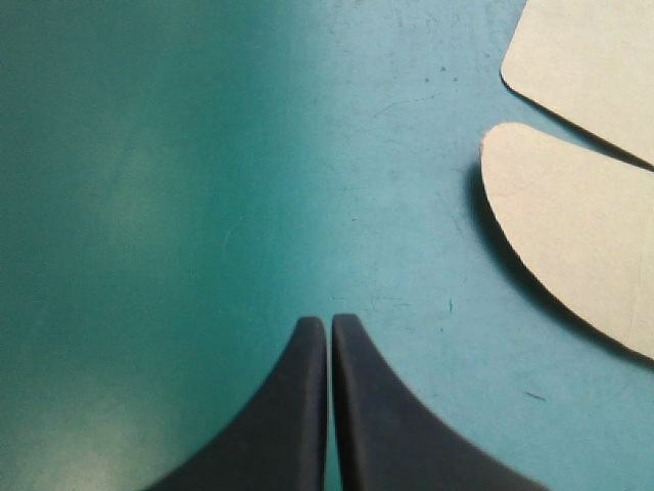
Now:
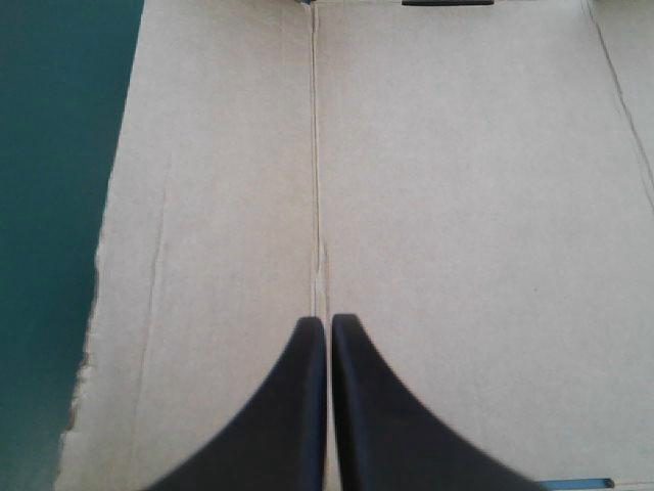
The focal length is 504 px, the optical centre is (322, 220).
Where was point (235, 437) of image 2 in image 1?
on the gripper
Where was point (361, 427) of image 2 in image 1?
on the gripper
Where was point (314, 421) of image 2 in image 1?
on the gripper
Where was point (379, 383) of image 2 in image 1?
on the gripper
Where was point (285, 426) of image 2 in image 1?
on the gripper
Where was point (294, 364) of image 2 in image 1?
on the gripper
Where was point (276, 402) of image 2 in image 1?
on the gripper
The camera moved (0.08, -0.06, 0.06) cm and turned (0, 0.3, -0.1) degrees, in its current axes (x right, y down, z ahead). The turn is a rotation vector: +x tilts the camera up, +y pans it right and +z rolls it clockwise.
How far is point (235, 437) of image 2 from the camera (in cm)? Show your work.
Match in image 1: it moves with the camera, so can't triangulate
Estimated depth ≈ 7.1 cm
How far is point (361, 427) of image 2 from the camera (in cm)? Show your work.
Match in image 1: it moves with the camera, so can't triangulate
Estimated depth ≈ 7.3 cm
